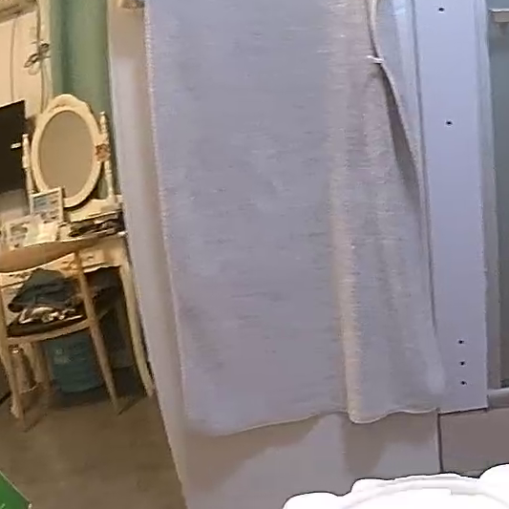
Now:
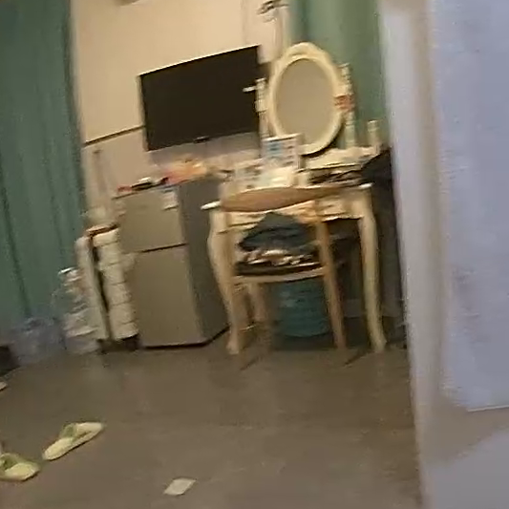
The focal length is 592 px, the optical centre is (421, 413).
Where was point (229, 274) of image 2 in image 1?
[4, 337]
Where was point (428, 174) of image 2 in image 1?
[153, 214]
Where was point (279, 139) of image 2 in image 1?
[43, 195]
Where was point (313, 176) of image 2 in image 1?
[74, 228]
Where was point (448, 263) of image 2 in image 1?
[176, 297]
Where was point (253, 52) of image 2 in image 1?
[19, 106]
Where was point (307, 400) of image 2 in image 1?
[86, 453]
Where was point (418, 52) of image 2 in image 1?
[140, 96]
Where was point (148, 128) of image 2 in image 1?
out of view
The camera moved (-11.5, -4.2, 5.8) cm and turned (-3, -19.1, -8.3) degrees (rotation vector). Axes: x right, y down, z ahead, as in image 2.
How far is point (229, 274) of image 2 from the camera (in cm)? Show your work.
Match in image 1: (4, 337)
Lens distortion: too large to triangulate
Depth ≈ 237.1 cm
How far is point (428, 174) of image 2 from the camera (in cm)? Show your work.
Match in image 1: (153, 214)
Lens distortion: too large to triangulate
Depth ≈ 105.5 cm
